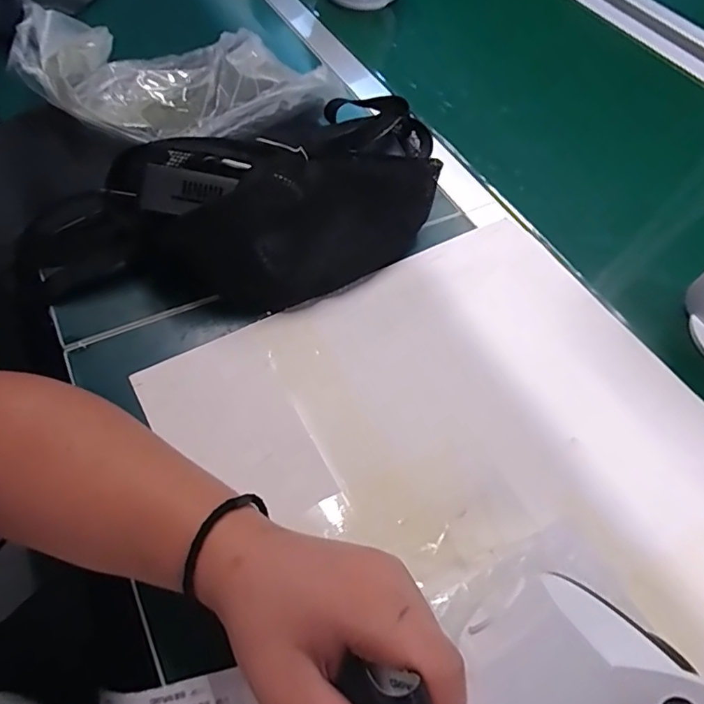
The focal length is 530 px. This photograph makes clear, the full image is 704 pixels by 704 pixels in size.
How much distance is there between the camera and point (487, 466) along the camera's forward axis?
359 millimetres

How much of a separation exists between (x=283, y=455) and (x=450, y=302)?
0.178m

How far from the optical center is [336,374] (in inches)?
14.85

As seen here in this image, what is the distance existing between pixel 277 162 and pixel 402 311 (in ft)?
0.478

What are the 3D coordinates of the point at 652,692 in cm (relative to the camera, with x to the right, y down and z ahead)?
(8.7, 9.9, 17.2)

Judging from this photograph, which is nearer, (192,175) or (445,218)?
(192,175)

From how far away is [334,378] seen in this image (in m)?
0.375

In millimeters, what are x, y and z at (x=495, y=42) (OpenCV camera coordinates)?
(209, -452, 749)

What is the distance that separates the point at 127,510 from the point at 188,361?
0.450ft

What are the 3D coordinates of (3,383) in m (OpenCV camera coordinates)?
(-0.195, 0.017, 0.288)

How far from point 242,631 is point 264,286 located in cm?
23.9

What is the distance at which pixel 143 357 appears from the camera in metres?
0.359

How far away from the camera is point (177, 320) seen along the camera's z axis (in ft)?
1.248

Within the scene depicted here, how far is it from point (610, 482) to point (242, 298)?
0.912ft

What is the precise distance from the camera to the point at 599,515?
1.146ft

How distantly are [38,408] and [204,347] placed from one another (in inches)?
4.70

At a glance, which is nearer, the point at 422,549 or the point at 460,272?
the point at 422,549

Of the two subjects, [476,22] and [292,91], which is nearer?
[292,91]

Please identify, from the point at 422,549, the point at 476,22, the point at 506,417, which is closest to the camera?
the point at 422,549

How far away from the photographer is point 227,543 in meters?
0.240

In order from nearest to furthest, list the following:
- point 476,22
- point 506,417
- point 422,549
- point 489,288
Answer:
point 422,549 → point 506,417 → point 489,288 → point 476,22

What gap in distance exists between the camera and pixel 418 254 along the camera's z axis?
0.445 metres

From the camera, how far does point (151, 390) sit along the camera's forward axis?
0.350 metres
